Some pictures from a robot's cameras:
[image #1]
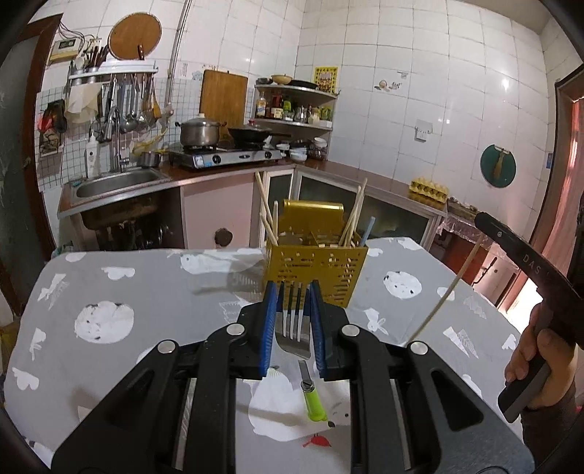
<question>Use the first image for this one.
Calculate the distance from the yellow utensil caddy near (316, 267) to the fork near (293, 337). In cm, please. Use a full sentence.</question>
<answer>A string stretched from the yellow utensil caddy near (316, 267) to the fork near (293, 337) would measure 22.5 cm.</answer>
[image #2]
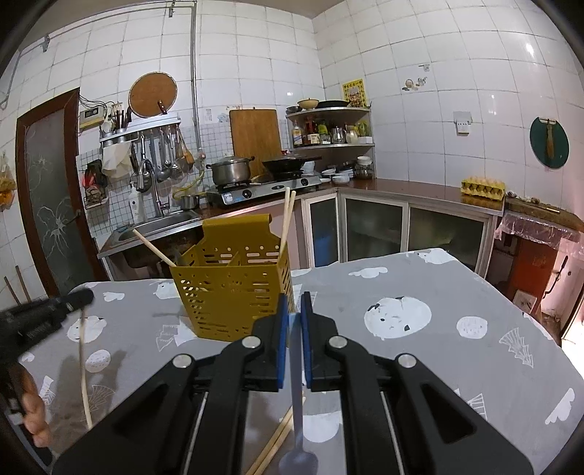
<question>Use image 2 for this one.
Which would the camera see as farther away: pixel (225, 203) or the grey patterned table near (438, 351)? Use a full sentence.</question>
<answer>Of the two, pixel (225, 203) and the grey patterned table near (438, 351), the farther is pixel (225, 203).</answer>
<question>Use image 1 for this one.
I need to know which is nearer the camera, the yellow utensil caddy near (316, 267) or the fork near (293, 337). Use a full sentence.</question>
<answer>Comparing the yellow utensil caddy near (316, 267) and the fork near (293, 337), the smaller distance from the camera belongs to the fork.</answer>
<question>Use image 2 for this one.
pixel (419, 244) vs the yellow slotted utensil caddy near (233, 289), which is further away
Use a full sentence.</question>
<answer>In terms of distance to the camera, between pixel (419, 244) and the yellow slotted utensil caddy near (233, 289) the larger belongs to pixel (419, 244).</answer>
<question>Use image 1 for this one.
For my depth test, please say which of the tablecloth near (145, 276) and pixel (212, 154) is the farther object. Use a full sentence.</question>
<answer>Of the tablecloth near (145, 276) and pixel (212, 154), the one sitting further away is pixel (212, 154).</answer>
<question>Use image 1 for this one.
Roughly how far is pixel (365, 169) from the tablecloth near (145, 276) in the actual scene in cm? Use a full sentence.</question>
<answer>The direct distance between pixel (365, 169) and the tablecloth near (145, 276) works out to 190.3 cm.</answer>
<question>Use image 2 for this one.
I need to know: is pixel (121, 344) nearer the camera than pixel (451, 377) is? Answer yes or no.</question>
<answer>no</answer>
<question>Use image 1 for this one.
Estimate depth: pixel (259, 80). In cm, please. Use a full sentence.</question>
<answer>From the lens, pixel (259, 80) is about 164.4 cm away.</answer>
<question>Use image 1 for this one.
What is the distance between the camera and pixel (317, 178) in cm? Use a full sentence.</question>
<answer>The distance from the camera to pixel (317, 178) comes out to 155.8 cm.</answer>
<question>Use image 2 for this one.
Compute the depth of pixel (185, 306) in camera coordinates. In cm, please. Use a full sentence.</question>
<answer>Pixel (185, 306) is at a depth of 29.0 cm.</answer>
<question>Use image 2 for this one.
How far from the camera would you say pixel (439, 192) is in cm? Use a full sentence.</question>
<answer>The depth of pixel (439, 192) is 113.2 cm.</answer>
